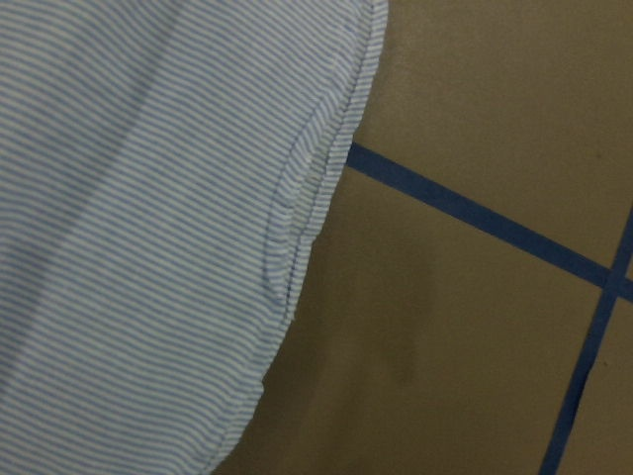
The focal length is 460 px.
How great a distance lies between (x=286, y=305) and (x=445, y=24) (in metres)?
0.135

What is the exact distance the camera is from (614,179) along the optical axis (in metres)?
0.219

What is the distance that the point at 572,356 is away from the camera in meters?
0.214

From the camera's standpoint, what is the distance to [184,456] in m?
0.150

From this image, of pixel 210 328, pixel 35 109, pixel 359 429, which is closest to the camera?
pixel 35 109

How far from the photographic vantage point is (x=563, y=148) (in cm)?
21.0

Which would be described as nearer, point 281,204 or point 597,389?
point 281,204

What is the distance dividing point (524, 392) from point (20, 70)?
22.5 centimetres

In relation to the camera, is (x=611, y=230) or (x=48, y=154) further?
(x=611, y=230)

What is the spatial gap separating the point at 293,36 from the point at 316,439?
15.1 cm

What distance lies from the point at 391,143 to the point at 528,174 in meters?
0.068

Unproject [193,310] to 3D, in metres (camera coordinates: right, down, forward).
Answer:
(-0.040, 0.024, 0.148)

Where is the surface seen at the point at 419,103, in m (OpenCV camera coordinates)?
(0.042, -0.055, 0.189)

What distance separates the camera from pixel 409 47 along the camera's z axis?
0.615 feet

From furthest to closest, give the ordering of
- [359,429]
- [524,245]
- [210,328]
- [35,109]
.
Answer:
[524,245] → [359,429] → [210,328] → [35,109]

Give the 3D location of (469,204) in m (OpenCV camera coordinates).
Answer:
(0.065, -0.014, 0.197)

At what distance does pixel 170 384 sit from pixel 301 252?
6.0cm

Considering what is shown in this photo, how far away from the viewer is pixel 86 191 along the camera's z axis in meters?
0.135

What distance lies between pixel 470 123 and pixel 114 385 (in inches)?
6.62

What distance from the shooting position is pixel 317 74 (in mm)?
162

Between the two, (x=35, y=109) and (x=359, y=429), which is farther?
(x=359, y=429)

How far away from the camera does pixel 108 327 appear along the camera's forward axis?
0.138 meters

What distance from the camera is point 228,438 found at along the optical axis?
0.502 ft
